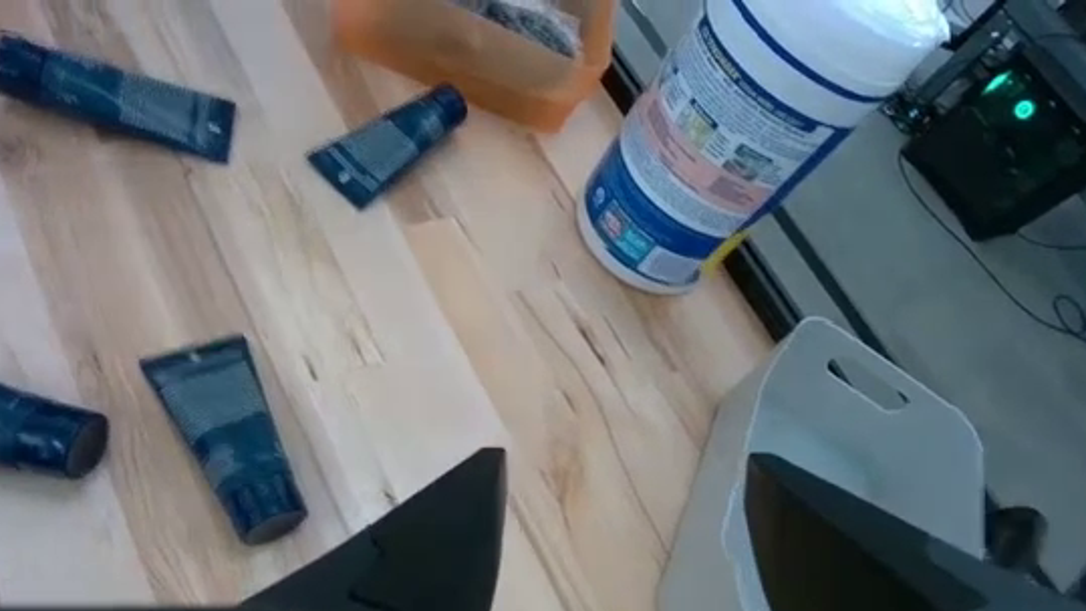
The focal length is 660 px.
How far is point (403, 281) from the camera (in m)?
0.38
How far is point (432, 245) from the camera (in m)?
0.40
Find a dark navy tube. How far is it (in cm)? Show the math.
Pixel: (369, 158)
Opposite edges: (380, 118), (407, 170)
Size in the image = √((407 - 380)² + (170 - 118)²) = 59 px
Actual size ≈ 3.7 cm
Distance from the camera = focal length × actual size / size in the image = 660 × 3.7 / 59 = 41.4 cm
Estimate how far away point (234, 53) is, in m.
0.40
